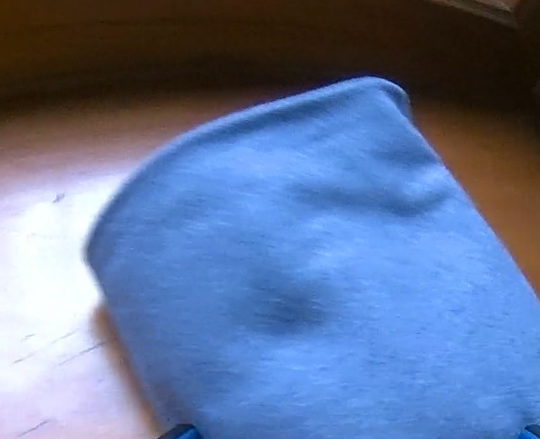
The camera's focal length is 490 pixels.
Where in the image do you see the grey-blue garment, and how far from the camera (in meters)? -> 336,287, 0.142 meters
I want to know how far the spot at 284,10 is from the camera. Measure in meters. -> Estimated at 0.306 meters.
